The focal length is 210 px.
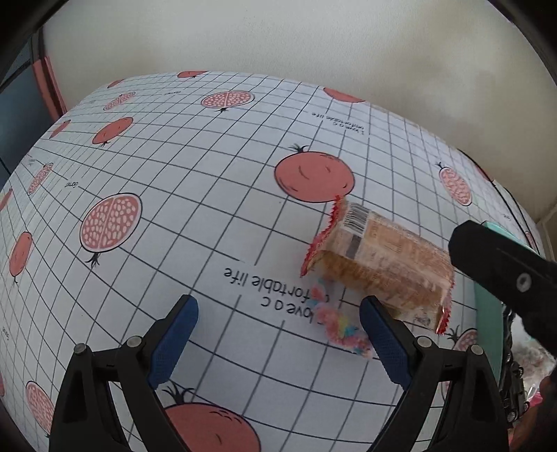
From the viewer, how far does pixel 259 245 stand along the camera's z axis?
139mm

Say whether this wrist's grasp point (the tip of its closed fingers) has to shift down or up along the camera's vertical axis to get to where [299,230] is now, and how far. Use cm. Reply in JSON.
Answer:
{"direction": "up", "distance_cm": 4.1}

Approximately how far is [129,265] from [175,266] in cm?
3.8

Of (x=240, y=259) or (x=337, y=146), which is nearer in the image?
(x=240, y=259)

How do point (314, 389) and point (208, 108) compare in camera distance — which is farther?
point (208, 108)

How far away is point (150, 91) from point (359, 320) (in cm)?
45.2

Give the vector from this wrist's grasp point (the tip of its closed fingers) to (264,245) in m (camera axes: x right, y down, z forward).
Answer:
(-0.008, -0.030, 0.009)

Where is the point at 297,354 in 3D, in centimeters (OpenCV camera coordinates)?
(1.1, 6.5, 10.8)

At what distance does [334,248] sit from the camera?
0.103 meters

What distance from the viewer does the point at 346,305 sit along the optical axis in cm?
12.3

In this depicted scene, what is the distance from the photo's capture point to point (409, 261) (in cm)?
10.0

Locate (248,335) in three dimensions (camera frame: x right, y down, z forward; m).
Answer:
(-0.017, 0.054, 0.112)

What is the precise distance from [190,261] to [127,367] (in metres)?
0.085

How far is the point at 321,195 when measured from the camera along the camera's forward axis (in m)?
0.163

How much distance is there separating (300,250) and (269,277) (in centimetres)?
2.8

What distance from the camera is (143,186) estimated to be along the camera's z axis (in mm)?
158

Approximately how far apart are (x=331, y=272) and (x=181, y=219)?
10.9cm

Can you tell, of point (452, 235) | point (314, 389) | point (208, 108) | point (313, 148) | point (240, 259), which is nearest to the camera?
point (452, 235)

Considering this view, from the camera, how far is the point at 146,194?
15.4 cm

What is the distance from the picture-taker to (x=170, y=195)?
0.506 ft

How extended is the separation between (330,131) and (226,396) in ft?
0.829

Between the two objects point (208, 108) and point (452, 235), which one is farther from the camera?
point (208, 108)

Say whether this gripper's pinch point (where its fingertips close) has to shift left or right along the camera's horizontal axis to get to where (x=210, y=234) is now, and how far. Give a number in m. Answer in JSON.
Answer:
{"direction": "left", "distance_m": 0.046}

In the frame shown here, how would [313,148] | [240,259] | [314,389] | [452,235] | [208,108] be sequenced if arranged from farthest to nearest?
[208,108], [313,148], [240,259], [314,389], [452,235]

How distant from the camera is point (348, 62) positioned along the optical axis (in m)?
0.276

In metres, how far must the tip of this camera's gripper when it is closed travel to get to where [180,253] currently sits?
0.069

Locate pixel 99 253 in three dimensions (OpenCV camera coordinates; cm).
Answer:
(-14.0, 1.1, 12.5)
